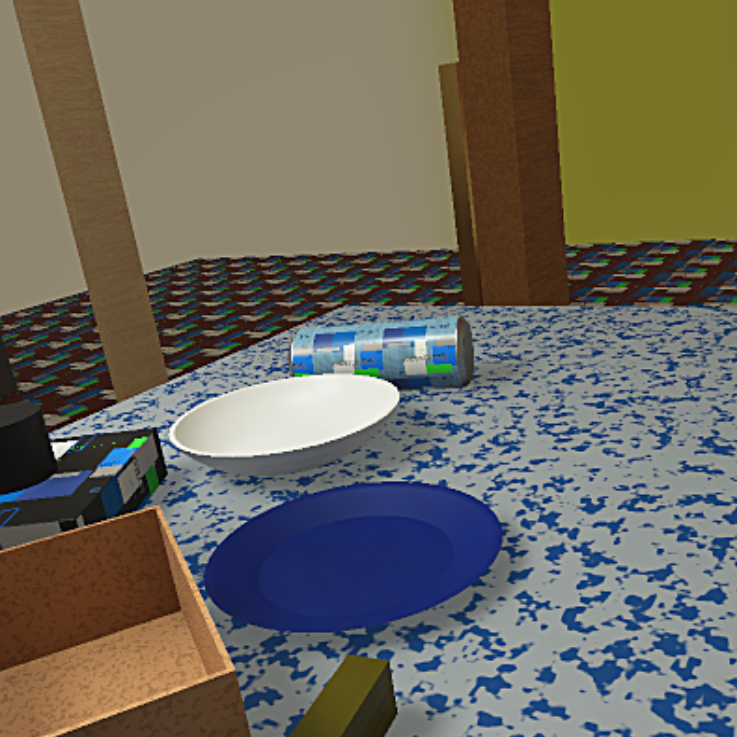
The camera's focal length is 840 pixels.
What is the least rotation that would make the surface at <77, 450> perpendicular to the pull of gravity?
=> About 0°
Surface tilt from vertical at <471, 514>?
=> About 67°
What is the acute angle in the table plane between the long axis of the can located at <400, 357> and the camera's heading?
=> About 73°
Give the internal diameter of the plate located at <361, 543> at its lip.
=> About 13.4 cm
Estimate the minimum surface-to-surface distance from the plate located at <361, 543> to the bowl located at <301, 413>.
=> About 2.8 cm
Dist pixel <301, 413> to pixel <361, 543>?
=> About 19.9 cm
